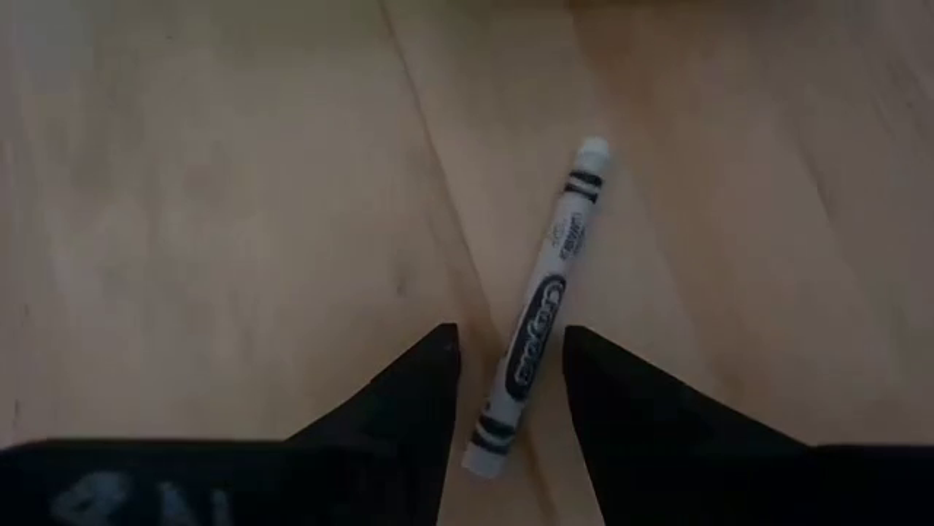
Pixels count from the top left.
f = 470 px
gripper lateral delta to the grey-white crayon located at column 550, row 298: 8mm to the right
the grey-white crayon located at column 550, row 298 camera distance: 104mm
